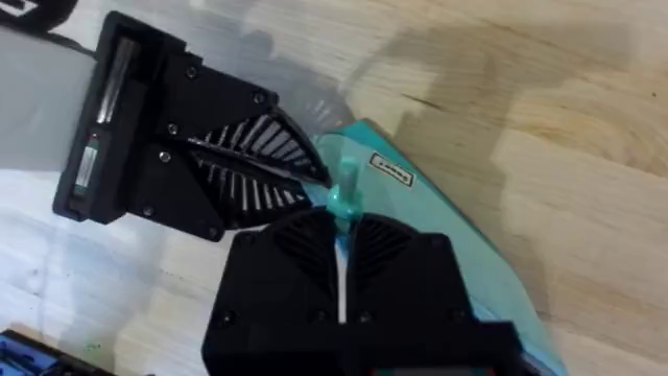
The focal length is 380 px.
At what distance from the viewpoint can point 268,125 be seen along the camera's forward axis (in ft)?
0.66

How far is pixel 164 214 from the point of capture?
198mm

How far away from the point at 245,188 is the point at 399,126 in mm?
139

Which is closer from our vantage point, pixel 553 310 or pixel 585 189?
pixel 585 189

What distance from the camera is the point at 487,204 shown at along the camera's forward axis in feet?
0.99

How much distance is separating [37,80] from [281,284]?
0.13 metres

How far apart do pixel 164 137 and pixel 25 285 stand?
35.8 cm

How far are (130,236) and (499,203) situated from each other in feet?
1.11

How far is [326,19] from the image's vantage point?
0.953ft

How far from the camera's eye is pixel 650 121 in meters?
0.27

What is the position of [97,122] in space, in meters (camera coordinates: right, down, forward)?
(-0.111, -0.028, 0.176)

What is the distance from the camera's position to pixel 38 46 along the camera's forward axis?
0.500 ft

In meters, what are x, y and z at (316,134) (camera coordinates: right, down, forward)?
(-0.018, -0.039, 0.313)

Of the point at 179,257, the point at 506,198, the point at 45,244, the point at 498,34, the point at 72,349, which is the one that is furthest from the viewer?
the point at 72,349

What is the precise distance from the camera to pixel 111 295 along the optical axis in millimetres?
393

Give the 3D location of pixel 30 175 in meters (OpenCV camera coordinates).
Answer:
(-0.304, -0.006, 0.376)

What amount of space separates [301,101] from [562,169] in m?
0.21

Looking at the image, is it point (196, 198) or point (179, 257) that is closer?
point (196, 198)

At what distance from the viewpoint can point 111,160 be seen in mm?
179

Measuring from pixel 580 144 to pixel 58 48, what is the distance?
1.043 ft

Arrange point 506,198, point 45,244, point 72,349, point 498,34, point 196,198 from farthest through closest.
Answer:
point 72,349 → point 45,244 → point 506,198 → point 498,34 → point 196,198

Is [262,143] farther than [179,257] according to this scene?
No

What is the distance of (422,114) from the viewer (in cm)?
29.4
